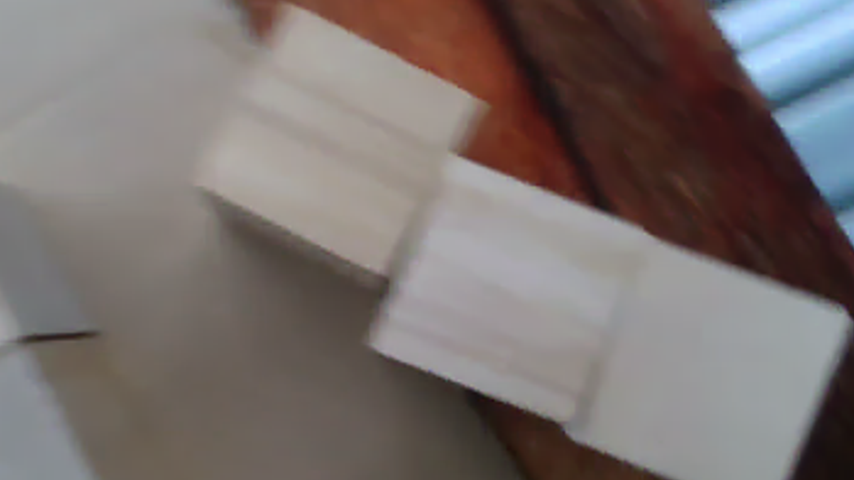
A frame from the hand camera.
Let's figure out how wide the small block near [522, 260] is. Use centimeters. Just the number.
5.8
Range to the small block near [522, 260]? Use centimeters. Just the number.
30.4
